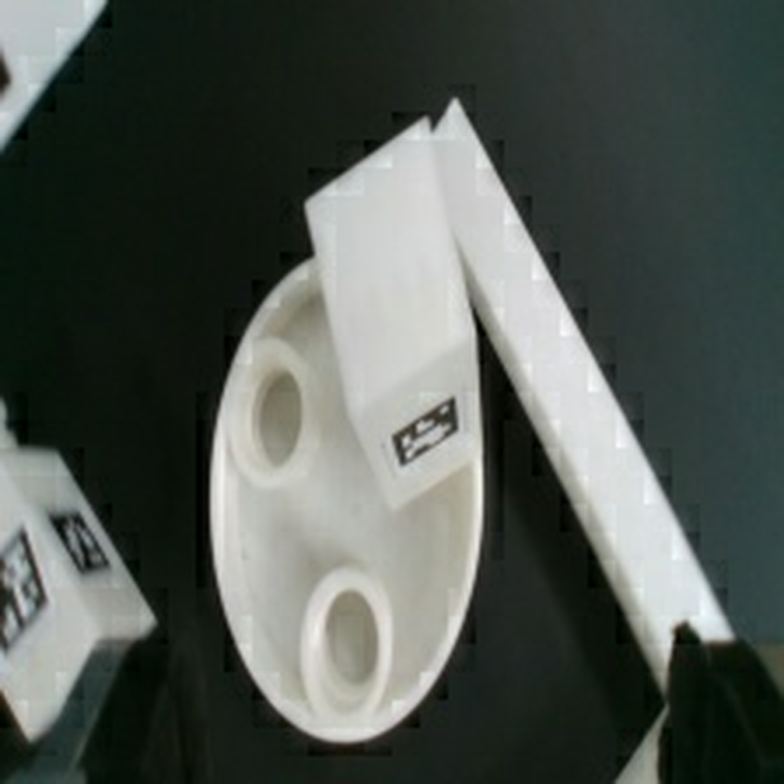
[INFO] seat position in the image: 264,526
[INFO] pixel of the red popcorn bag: red popcorn bag not visible
